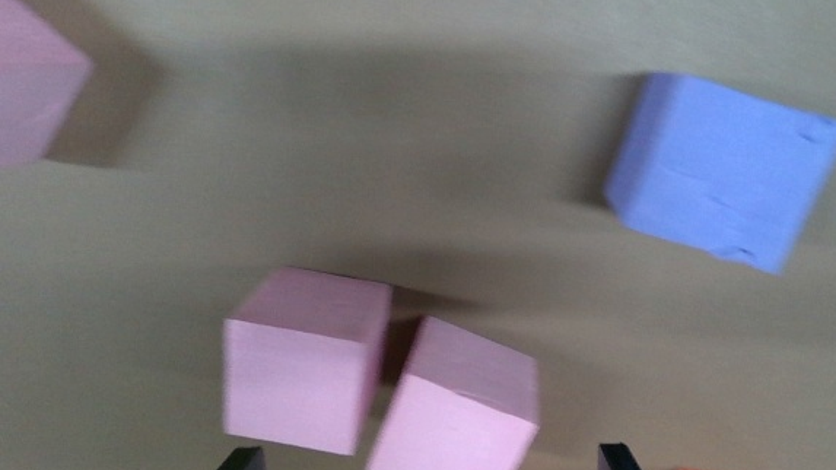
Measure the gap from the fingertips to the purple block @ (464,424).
8.7cm.
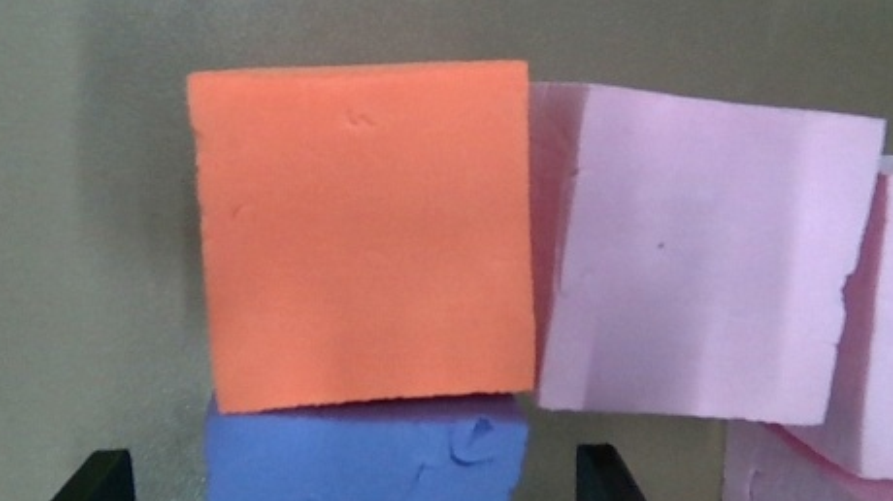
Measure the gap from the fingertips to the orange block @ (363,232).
6.0cm.
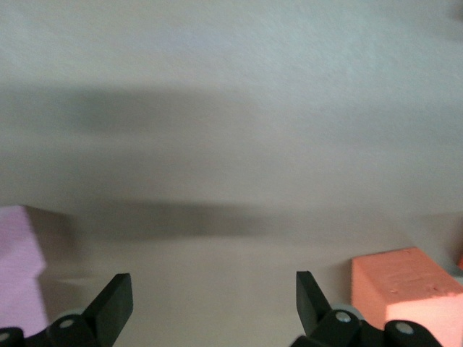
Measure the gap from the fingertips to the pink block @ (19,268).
15.3cm.
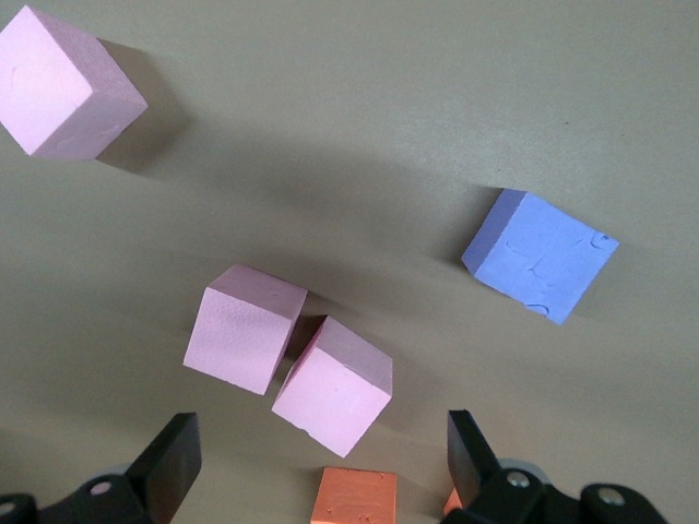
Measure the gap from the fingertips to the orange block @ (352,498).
20.7cm.
